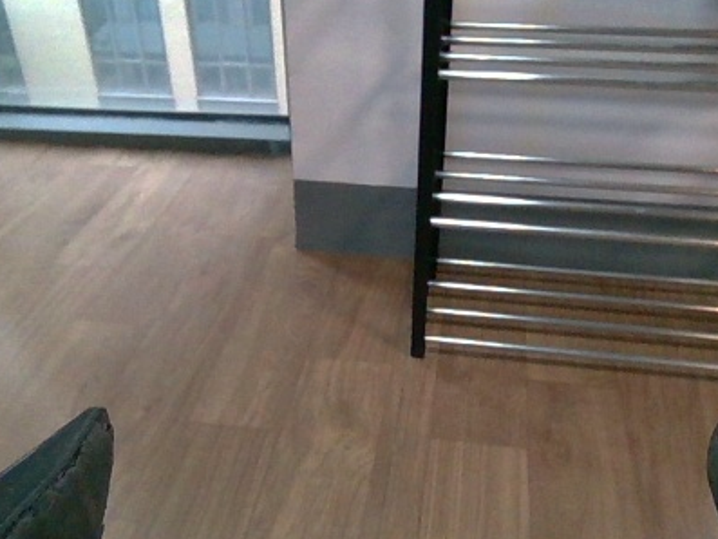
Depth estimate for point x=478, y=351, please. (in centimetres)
It's about 91 cm away.

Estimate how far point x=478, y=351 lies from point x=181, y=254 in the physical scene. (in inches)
About 19 in.

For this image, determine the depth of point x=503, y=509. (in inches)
Around 28 in.

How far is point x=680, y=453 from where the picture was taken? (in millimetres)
Its depth is about 757 mm.

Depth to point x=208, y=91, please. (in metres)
Approximately 1.58 m.

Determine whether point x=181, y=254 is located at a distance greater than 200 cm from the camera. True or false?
False

